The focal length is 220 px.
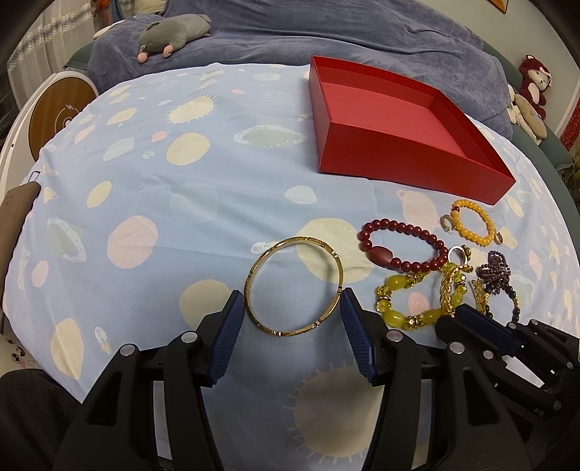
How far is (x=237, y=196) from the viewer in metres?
0.162

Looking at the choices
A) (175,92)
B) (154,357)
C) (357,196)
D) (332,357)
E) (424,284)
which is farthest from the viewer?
(175,92)

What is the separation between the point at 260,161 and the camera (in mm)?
184

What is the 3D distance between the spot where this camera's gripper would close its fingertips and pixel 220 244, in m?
0.055

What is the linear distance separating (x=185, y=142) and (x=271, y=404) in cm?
23.1

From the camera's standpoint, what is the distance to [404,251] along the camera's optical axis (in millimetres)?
150

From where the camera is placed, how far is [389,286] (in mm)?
133

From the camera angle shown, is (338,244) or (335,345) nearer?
(335,345)

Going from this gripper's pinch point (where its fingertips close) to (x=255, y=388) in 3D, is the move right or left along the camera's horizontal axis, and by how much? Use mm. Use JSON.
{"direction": "left", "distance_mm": 18}

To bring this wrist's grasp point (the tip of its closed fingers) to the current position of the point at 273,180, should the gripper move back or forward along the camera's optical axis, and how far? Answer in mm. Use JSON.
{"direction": "forward", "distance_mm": 44}

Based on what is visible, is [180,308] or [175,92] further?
[175,92]

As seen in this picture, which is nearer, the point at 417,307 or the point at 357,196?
the point at 417,307

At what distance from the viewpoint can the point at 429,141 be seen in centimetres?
24.1

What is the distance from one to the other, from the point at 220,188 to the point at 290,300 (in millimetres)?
100

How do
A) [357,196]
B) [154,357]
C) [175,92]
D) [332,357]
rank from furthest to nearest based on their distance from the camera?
[175,92] > [357,196] > [332,357] > [154,357]

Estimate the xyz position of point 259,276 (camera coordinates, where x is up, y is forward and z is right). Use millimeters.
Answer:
(-25, 132, -18)

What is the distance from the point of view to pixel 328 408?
93 millimetres

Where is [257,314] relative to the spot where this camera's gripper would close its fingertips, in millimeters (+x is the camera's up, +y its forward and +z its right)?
(-10, -11, -19)

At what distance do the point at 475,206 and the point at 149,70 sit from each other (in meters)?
1.142

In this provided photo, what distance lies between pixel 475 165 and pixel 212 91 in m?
0.340

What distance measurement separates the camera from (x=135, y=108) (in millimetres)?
247

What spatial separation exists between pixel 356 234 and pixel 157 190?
16.3 centimetres

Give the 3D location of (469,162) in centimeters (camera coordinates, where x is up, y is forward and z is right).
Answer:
(6.8, 14.9, 16.5)

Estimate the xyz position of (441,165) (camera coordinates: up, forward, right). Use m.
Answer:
(0.062, 0.159, 0.135)

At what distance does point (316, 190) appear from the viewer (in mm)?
172

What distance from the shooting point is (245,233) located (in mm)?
146

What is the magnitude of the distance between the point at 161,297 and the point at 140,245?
4.5 centimetres
